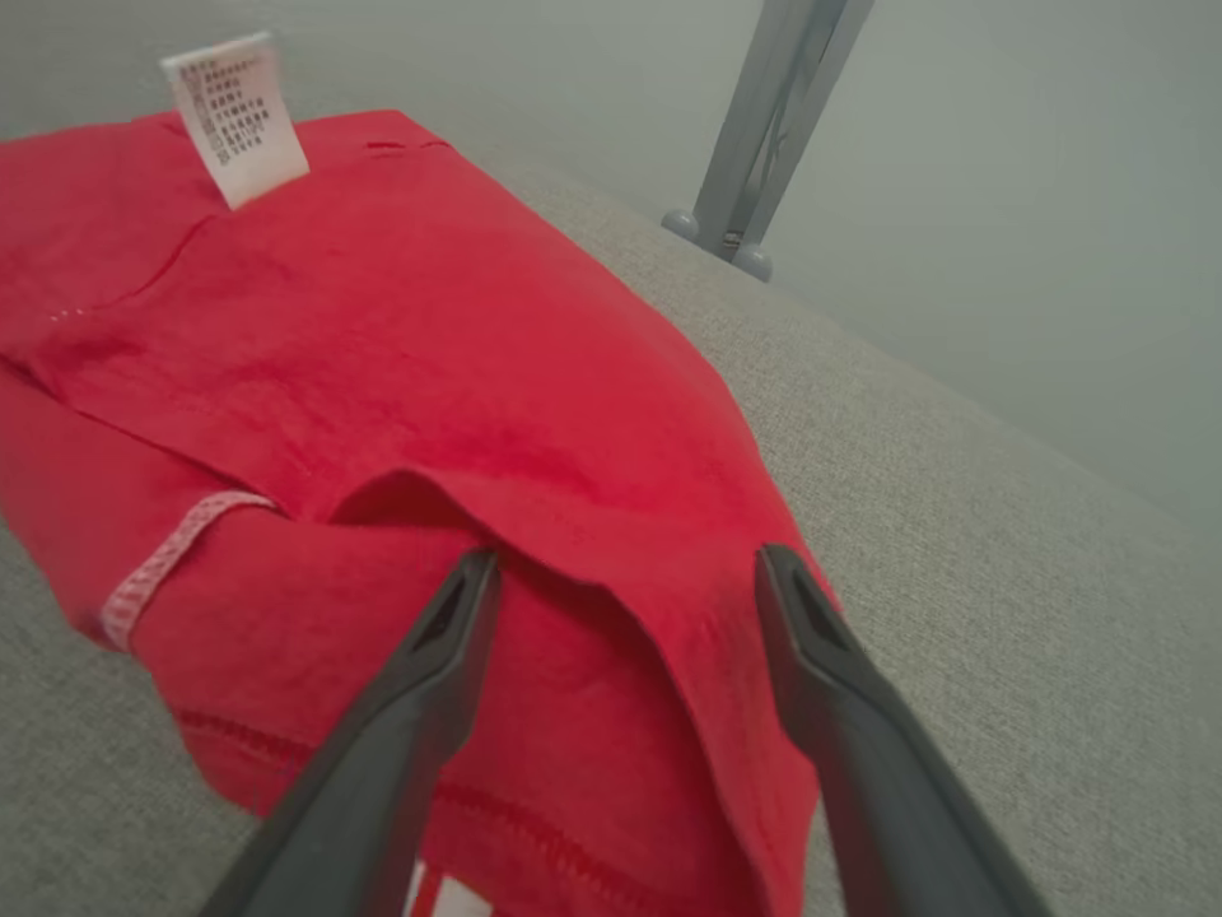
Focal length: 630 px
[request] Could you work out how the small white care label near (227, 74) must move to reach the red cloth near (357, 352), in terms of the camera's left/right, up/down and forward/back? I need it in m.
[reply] right: 0.028m, down: 0.061m, forward: 0.005m
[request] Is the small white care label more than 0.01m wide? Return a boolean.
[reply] true
